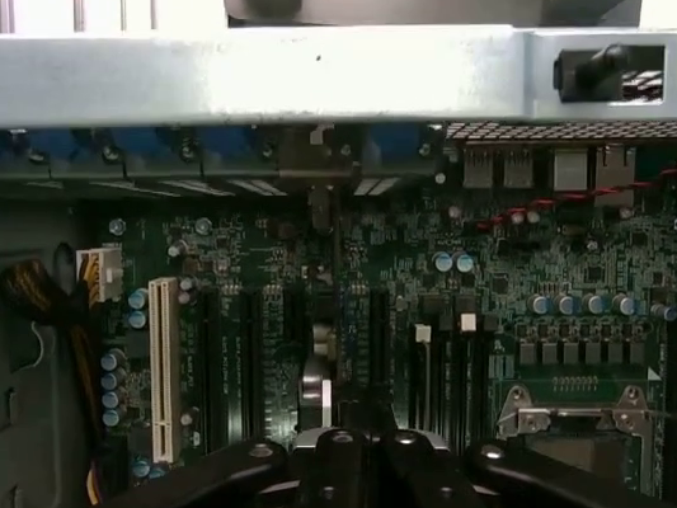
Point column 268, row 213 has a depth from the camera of 238 mm.
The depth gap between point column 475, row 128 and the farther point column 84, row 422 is 53 mm.
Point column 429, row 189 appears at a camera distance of 236 mm.
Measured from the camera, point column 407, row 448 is 106 mm away.
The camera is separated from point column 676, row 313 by 234 mm.
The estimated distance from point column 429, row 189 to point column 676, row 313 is 129 mm.
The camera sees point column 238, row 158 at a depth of 130 mm.
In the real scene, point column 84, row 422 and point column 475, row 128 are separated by 220 mm, point to point.
